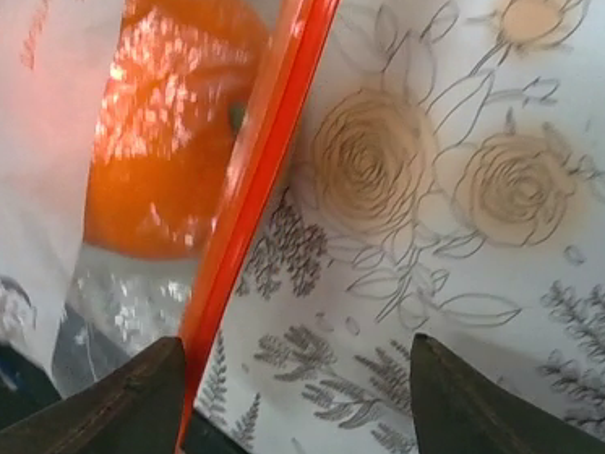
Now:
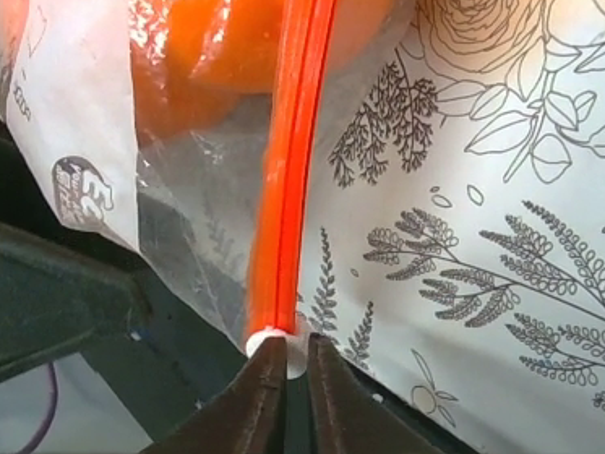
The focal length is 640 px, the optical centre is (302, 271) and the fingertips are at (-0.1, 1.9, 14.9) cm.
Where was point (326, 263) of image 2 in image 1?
[220, 355]
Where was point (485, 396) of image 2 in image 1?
out of view
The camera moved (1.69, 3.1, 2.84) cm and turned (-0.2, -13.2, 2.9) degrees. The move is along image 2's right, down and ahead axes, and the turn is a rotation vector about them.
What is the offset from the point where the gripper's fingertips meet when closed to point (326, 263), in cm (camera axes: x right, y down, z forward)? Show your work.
Match in image 1: (220, 355)
Lens distortion: small
Without the rotation = (220, 355) rotated by (0.2, 13.2, -2.9) degrees = (372, 353)
Disparity in y = 353 - 263 = 90 px
Pixels from centre = 353 - 271 = 82 px
Depth = (focal length * move down - pixels from centre * move ahead) / disparity = (640 * 3.1 - 82 * 2.84) / 90 = (1984 - 232.88) / 90 = 1751.12 / 90 = 19.5 cm
Right of the camera = (x - centre x) * depth / focal length = (326 - 302) * 19.5 / 640 = 0.7 cm
Down from the camera = (y - centre y) * depth / focal length = (263 - 271) * 19.5 / 640 = -0.2 cm
Offset = (right, down, depth) - fingertips = (0.7, -0.2, 19.5) - (-0.1, 1.9, 14.9) = (0.8, -2.1, 4.6) cm
Between the fingers? no
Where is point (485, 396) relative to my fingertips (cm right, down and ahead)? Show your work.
Match in image 1: out of view, so can't triangulate
Depth by eye ≈ 15.4 cm
Right of the camera = (x - centre x) * depth / focal length = (485 - 302) * 15.4 / 640 = 4.4 cm
Down from the camera = (y - centre y) * depth / focal length = (396 - 271) * 15.4 / 640 = 3.0 cm
Offset = (right, down, depth) - fingertips = (4.4, 3.0, 15.4) - (-0.1, 1.9, 14.9) = (4.5, 1.1, 0.5) cm
Between the fingers? maybe
